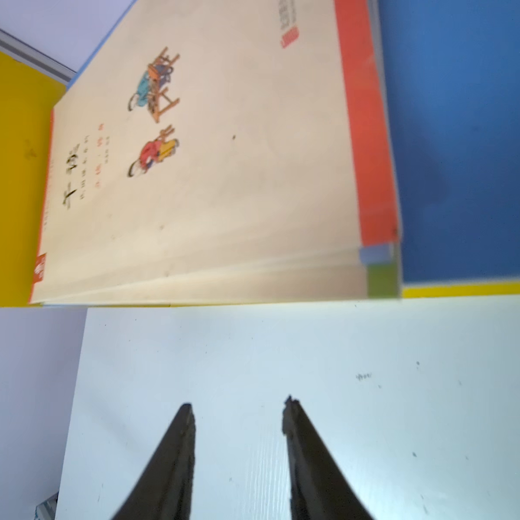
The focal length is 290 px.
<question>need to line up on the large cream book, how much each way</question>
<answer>Shift it 6mm left and 58mm up.</answer>
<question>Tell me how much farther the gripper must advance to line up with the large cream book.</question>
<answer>Roughly 44mm ahead of the tips.</answer>
